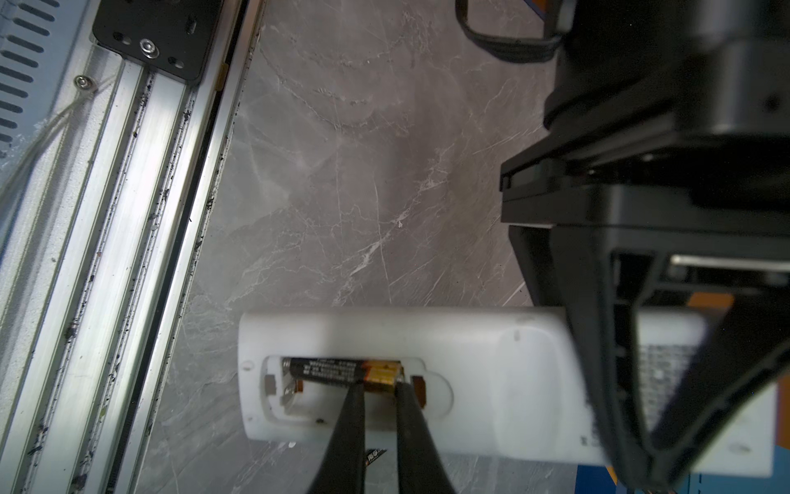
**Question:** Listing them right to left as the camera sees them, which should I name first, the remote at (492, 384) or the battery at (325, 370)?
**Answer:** the remote

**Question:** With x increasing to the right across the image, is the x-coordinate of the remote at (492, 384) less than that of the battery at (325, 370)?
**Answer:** no

